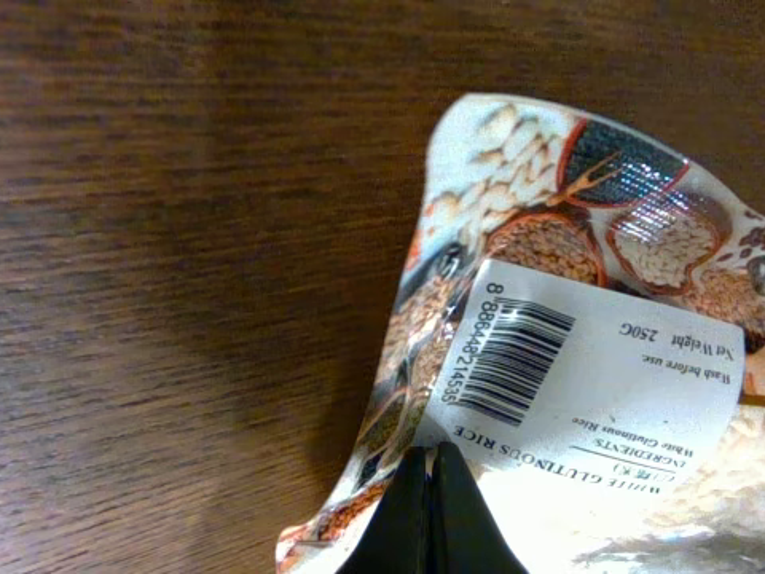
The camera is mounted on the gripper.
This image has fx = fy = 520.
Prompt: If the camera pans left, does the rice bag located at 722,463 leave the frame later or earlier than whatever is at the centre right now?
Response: earlier

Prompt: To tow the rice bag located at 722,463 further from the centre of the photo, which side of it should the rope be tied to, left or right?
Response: right

